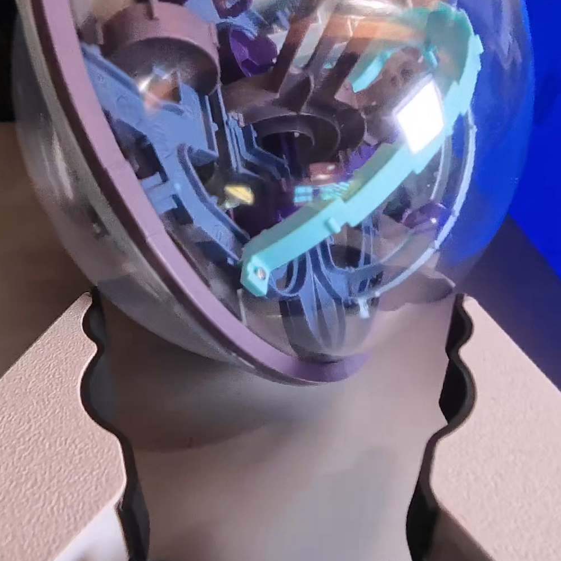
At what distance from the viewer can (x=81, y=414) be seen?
82mm

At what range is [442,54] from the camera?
109 millimetres

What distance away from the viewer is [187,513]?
16.0 cm

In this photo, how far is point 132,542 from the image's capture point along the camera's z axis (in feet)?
0.227

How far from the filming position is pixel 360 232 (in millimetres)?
107

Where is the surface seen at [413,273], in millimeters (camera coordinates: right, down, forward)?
(34, -1, 115)

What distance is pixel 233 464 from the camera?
17.1 centimetres

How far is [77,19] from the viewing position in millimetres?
99

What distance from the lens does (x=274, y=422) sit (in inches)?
7.19

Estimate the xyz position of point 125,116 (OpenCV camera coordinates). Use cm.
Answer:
(-3.2, -3.3, 9.8)

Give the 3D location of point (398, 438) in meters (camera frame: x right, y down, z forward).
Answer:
(0.049, 0.067, 0.182)

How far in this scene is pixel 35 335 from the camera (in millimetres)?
201
